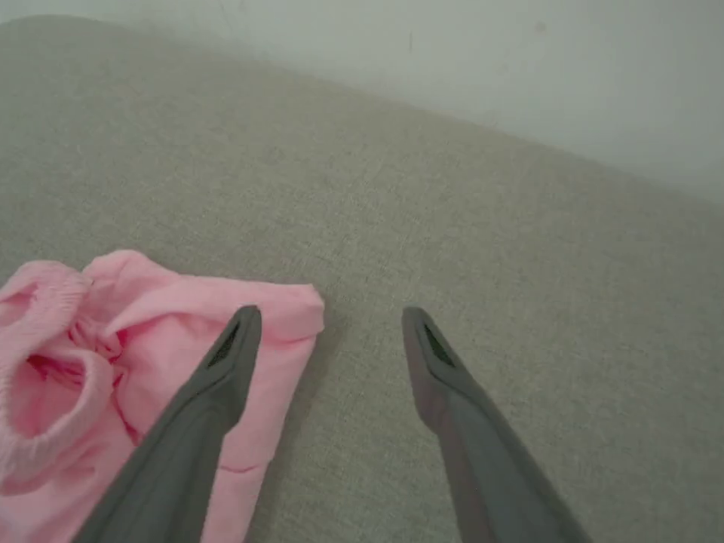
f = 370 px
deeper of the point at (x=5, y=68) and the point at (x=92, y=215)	The point at (x=5, y=68).
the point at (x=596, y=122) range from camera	41 cm.
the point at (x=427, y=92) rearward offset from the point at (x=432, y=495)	29 cm.
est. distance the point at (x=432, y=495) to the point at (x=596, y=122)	42 cm.
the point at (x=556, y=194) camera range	28 cm.
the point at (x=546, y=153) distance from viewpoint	30 cm.
